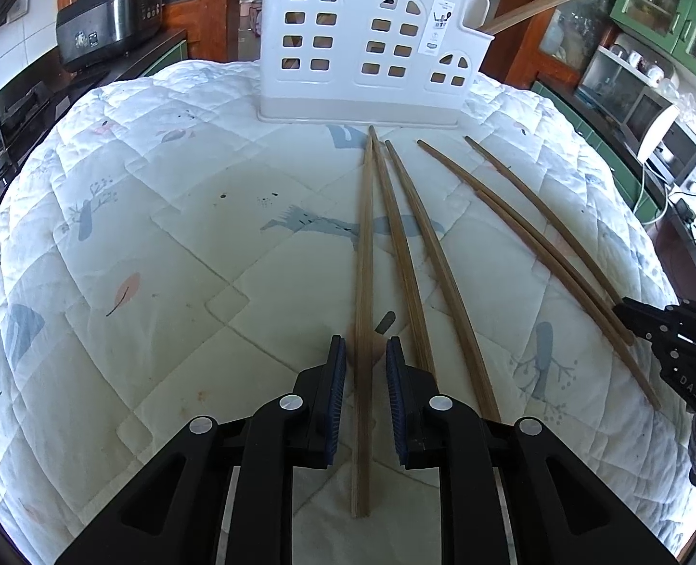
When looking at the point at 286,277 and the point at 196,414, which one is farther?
the point at 286,277

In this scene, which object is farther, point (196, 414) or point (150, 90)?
point (150, 90)

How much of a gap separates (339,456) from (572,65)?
1.67m

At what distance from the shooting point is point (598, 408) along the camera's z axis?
0.396 feet

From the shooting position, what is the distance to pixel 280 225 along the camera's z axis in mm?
159

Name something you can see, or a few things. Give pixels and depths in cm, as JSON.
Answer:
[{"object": "white utensil caddy", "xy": [363, 50], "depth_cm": 17.0}, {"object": "white quilted cloth", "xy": [171, 258], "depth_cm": 13.9}]

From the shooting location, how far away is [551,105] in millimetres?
360

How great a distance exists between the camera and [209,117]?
0.21 meters

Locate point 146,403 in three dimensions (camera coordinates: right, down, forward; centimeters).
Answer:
(-8.9, 5.4, 10.1)

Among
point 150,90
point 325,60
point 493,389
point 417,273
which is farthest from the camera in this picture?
point 150,90

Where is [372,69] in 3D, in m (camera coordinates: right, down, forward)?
(0.017, -0.163, 0.186)

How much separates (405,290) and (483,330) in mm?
47

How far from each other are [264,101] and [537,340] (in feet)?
0.84

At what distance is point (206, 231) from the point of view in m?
0.15

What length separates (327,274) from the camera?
14.7 cm

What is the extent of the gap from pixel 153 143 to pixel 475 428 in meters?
0.28

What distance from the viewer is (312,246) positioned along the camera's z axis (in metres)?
0.15

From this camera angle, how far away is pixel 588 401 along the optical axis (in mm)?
123
